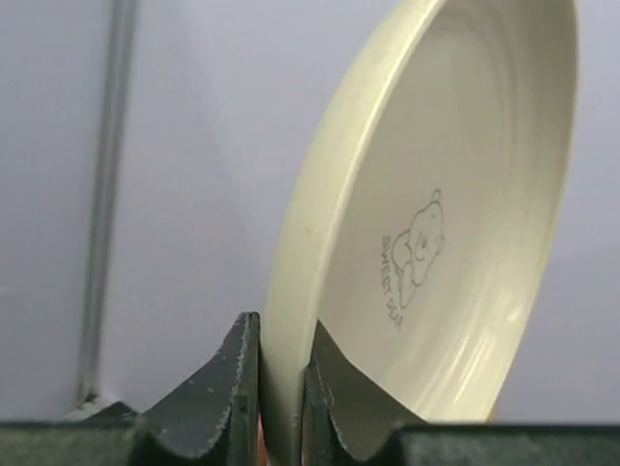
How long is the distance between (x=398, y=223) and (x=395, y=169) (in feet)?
0.07

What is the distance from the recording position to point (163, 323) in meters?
0.98

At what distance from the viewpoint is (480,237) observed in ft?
0.82

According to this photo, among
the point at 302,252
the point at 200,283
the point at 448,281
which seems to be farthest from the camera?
the point at 200,283

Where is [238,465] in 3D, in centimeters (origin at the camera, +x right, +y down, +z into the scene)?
(-1.1, 3.5, 8.1)

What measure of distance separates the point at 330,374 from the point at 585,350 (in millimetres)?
663

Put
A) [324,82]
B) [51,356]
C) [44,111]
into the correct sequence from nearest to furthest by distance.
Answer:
1. [324,82]
2. [44,111]
3. [51,356]

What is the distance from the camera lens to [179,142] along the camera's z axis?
88.7cm

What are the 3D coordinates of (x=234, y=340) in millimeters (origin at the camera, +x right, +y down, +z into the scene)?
(-16, 23, 117)

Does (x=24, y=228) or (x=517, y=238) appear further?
(x=24, y=228)

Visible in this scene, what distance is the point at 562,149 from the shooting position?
0.792 feet

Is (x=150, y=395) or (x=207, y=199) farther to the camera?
(x=150, y=395)

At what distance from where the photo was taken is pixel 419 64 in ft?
0.56

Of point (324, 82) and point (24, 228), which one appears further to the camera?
point (24, 228)

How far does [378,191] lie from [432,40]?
0.05m

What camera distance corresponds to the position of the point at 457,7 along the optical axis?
173 millimetres

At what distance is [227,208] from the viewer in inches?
34.18

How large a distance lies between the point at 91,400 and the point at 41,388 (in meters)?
0.12

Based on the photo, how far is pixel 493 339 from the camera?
9.96 inches

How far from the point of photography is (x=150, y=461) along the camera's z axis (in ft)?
0.13

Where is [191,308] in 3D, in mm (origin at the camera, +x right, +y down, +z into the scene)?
(-204, 129, 943)

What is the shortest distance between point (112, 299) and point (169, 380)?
0.19 m

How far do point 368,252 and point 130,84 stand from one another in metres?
0.83
